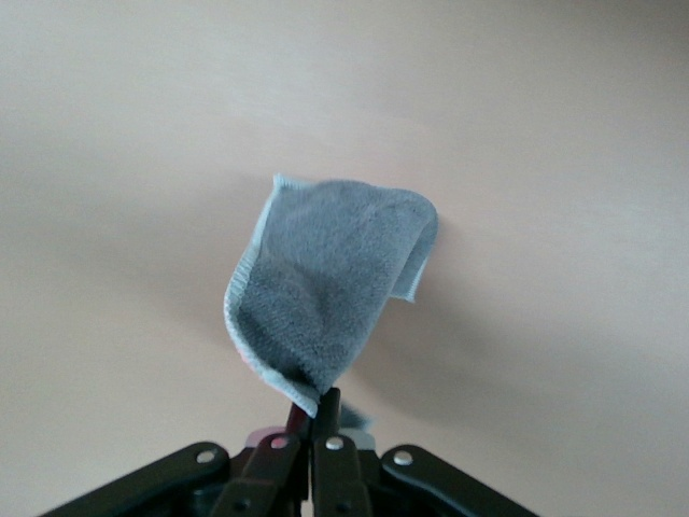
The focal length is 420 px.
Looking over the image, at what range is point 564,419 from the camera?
39.3 centimetres

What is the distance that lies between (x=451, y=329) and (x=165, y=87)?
0.350m

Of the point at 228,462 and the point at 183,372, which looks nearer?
the point at 228,462

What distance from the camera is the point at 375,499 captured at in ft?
0.347

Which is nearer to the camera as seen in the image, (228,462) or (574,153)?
(228,462)

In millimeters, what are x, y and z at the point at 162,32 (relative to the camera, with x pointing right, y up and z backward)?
(-169, 208, -377)

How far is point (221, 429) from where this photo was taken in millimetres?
429

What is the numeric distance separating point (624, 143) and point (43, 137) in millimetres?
537

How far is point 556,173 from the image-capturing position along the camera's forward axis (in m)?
0.363

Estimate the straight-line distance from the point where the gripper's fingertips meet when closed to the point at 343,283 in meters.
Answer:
0.061

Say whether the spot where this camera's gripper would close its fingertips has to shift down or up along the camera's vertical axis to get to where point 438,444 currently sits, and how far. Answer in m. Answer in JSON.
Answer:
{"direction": "down", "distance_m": 0.122}

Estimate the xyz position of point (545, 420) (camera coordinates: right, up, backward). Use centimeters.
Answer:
(18.9, -15.3, -39.5)

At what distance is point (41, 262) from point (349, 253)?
1.231ft

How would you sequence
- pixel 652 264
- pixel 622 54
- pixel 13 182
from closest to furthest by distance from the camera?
pixel 622 54 < pixel 652 264 < pixel 13 182

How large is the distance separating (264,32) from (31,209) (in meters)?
0.290

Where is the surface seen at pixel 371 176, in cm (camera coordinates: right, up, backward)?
(2.2, 7.6, -37.8)

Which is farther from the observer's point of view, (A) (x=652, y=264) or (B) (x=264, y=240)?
(A) (x=652, y=264)

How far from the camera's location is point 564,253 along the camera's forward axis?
372 mm

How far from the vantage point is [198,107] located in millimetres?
384

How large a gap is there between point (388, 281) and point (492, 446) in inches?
11.18

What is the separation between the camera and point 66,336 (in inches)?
16.98

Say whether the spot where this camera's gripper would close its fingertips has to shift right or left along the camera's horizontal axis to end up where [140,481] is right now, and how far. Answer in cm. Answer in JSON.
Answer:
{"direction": "left", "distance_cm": 3.9}

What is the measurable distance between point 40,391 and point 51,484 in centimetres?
10.9

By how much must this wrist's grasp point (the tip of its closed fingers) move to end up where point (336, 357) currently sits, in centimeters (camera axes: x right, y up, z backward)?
(0.7, 2.2, 0.0)

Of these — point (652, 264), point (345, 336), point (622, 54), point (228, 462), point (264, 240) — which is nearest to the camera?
point (228, 462)

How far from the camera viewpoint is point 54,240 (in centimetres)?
41.7

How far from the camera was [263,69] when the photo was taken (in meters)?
0.372
